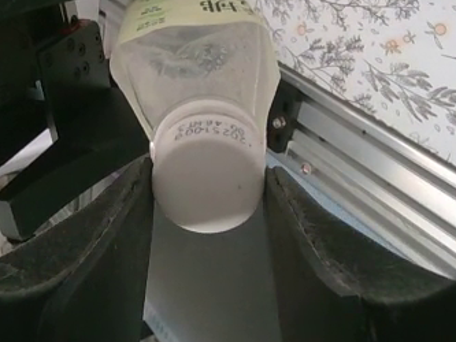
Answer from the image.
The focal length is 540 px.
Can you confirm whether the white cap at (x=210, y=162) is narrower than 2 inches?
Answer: Yes.
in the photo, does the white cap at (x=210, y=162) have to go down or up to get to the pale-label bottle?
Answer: Up.
